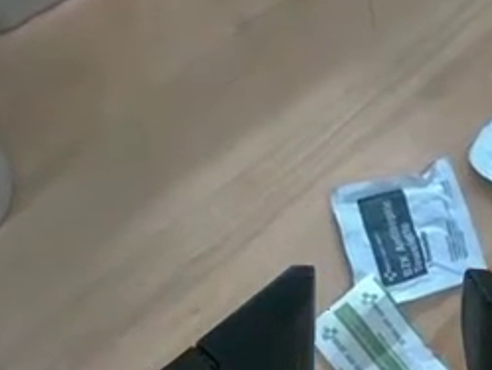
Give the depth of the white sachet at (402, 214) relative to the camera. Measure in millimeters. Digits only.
257
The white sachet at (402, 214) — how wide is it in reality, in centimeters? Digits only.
5.4
